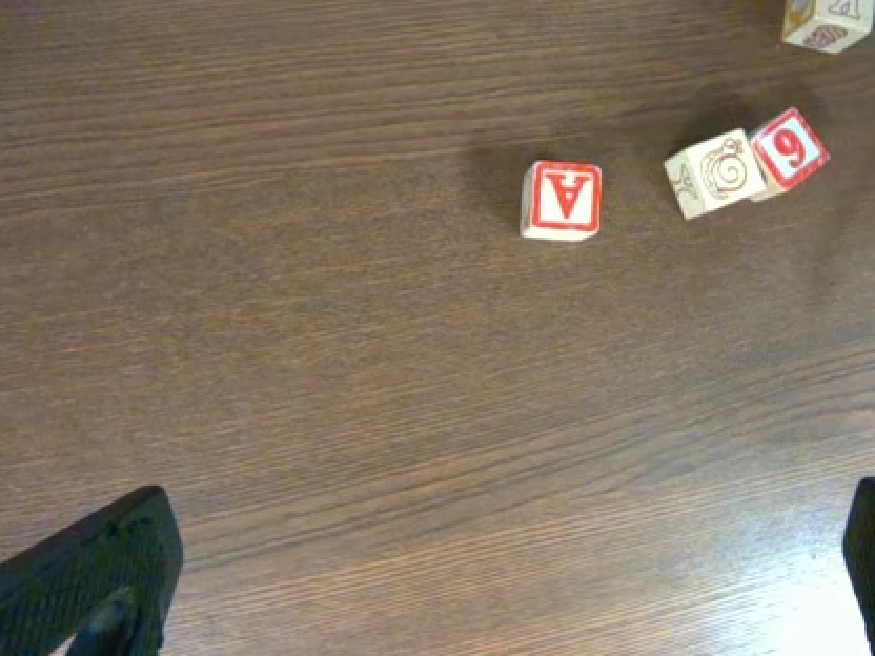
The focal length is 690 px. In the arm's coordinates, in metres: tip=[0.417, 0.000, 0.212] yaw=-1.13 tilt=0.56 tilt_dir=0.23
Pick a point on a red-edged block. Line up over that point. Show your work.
Red-edged block: pixel (564, 183)
Where the gripper would land: (451, 397)
Gap right in the image ≈ 0.046 m
Gap up in the image ≈ 0.093 m
Image right, in the arm's axes = (cos(yaw), sin(yaw)) = (cos(-1.13), sin(-1.13)) = (0.427, -0.904)
Image up, in the arm's axes = (-sin(yaw), cos(yaw)) = (0.904, 0.427)
Move = gap right · image right + gap up · image up = 0.046 · (0.427, -0.904) + 0.093 · (0.904, 0.427) = (0.104, -0.002) m
New position = tip + move = (0.417, 0.000) + (0.104, -0.002) = (0.521, -0.002) m
Distance to move = √(0.104² + (-0.002)²) = 0.104 m
Lined up before moving (within 0.02 m)? 0.104 ≥ 0.02, so no
